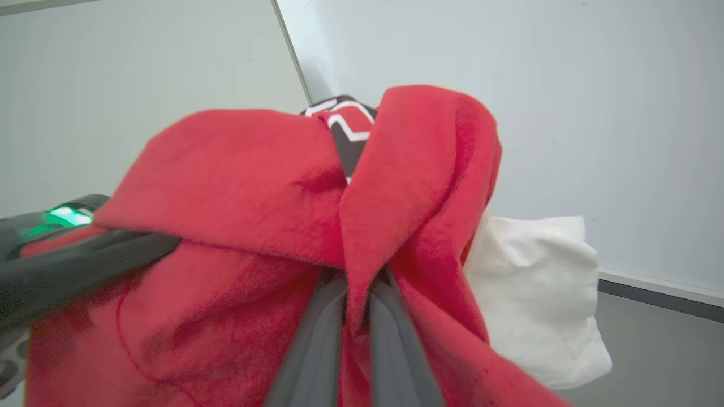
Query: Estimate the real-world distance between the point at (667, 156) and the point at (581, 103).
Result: They're about 6.7 inches apart.
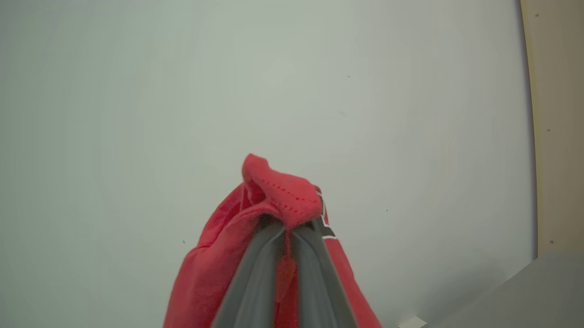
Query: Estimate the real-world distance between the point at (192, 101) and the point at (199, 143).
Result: They're about 3.4 inches apart.
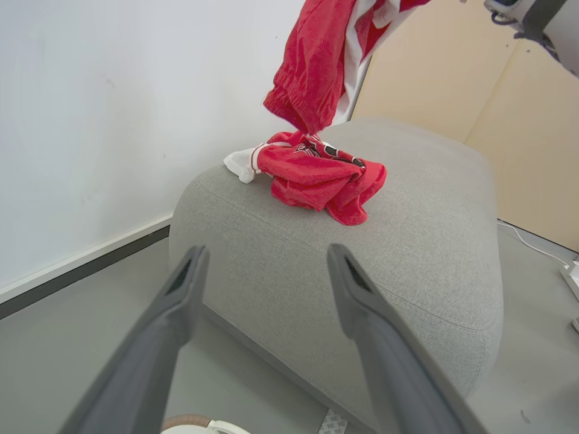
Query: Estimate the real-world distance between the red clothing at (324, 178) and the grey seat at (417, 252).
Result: They're about 6.9 inches apart.
